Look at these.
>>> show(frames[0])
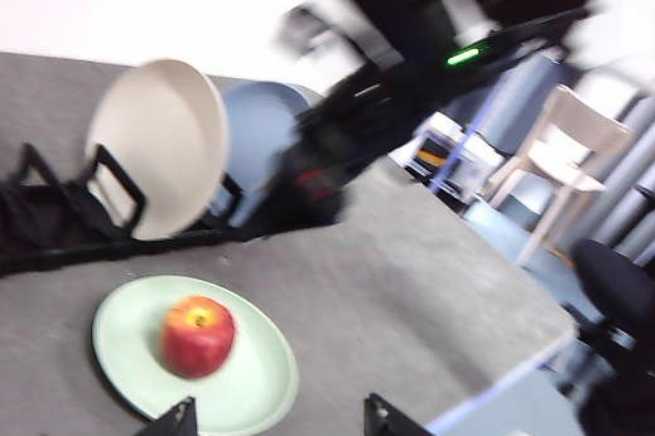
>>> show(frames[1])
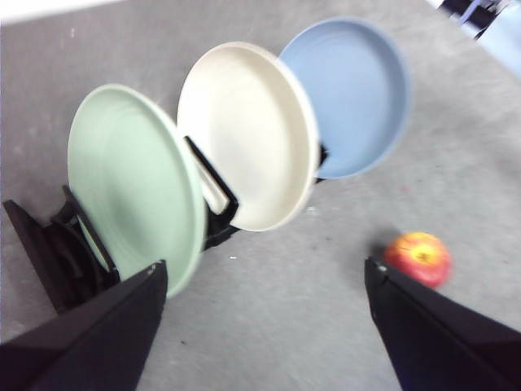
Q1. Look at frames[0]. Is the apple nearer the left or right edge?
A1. left

